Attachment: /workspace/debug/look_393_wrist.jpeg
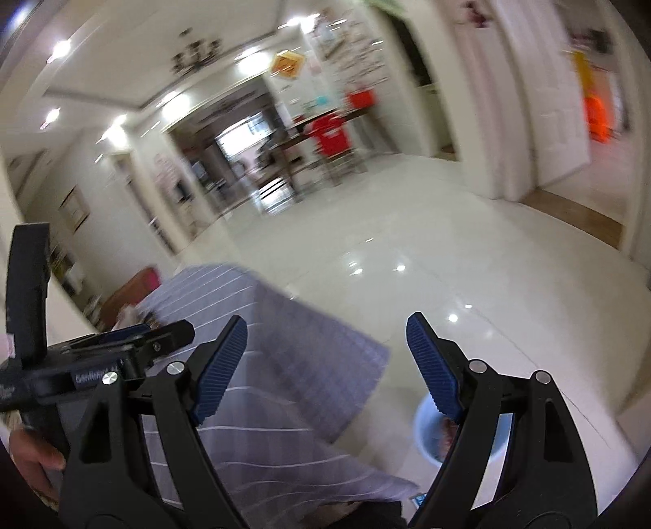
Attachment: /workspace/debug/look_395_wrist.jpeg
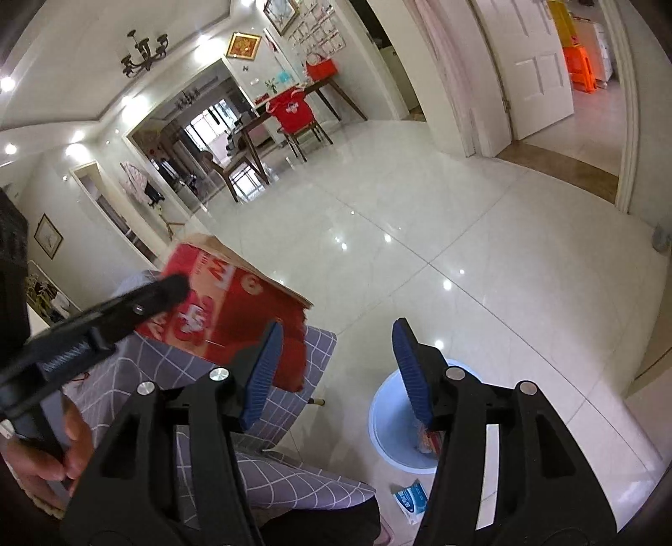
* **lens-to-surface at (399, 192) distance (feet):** 4.7
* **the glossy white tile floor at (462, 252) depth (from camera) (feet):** 3.1
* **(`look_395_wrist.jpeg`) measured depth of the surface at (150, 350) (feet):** 0.7
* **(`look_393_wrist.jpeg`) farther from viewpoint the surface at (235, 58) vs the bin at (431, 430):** surface at (235, 58)
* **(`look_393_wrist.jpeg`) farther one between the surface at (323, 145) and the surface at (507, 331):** surface at (323, 145)
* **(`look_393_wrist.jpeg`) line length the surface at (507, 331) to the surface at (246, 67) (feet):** 16.3
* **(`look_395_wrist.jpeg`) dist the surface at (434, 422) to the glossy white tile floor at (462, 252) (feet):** 3.2
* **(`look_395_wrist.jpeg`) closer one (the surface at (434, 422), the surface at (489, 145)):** surface at (434, 422)
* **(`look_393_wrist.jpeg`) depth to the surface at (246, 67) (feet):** 11.1
